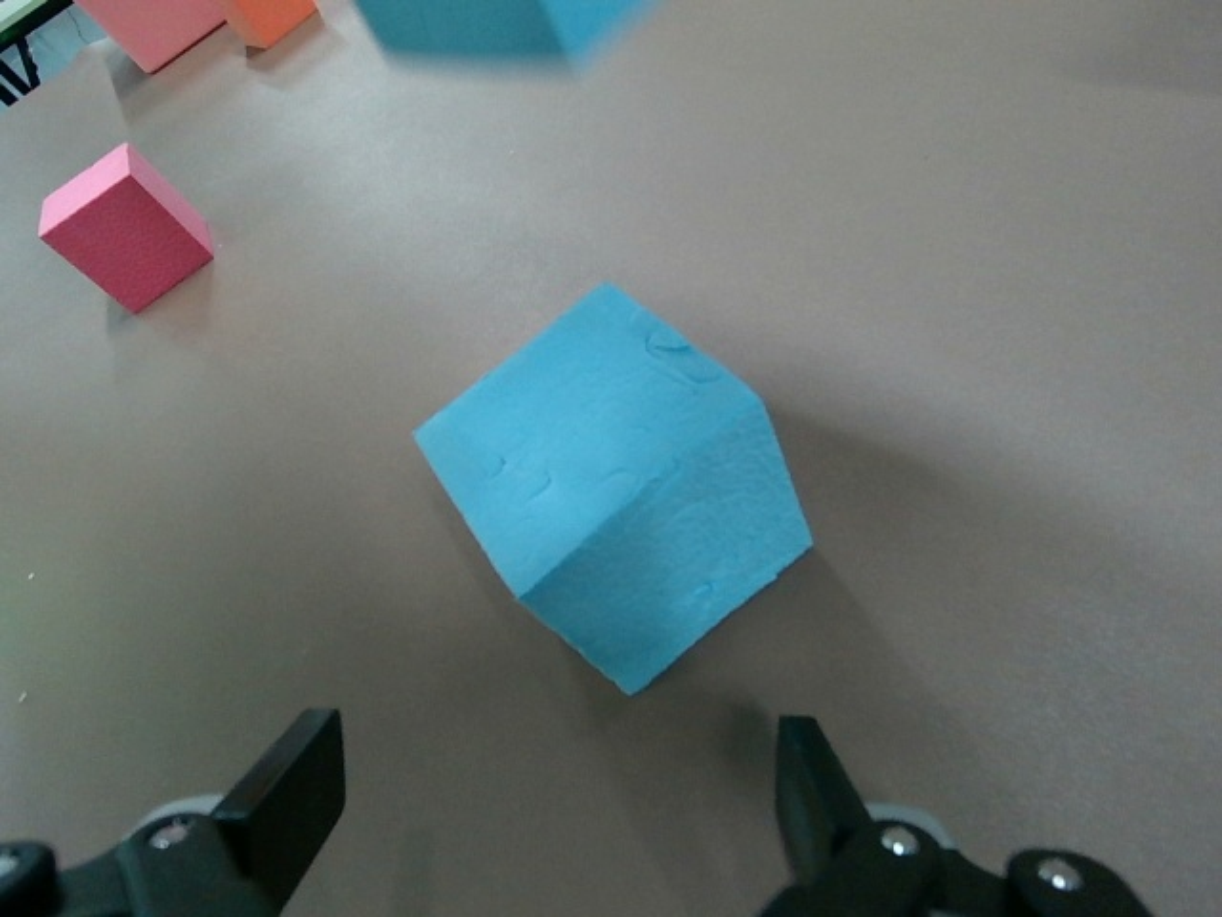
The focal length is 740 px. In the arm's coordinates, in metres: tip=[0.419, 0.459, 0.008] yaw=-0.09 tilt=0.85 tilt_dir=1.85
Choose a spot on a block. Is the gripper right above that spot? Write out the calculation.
Block: pixel (613, 469)
Spot straight below the gripper: (598, 751)
Error right in the image ≈ 0.029 m
Error up in the image ≈ 0.035 m
Image right, in the arm's axes = (cos(yaw), sin(yaw)) = (cos(-0.09), sin(-0.09)) = (0.996, -0.090)
Image up, in the arm's axes = (-sin(yaw), cos(yaw)) = (0.090, 0.996)
Move = error right × image right + error up × image up = 0.029 × (0.996, -0.090) + 0.035 × (0.090, 0.996) = (0.032, 0.032) m
Goal = tip + move = (0.419, 0.459) + (0.032, 0.032) = (0.451, 0.491) m
Length of the move = √(0.032² + 0.032²) = 0.045 m
Lined up (within 0.02 m)? 0.045 ≥ 0.02, so no
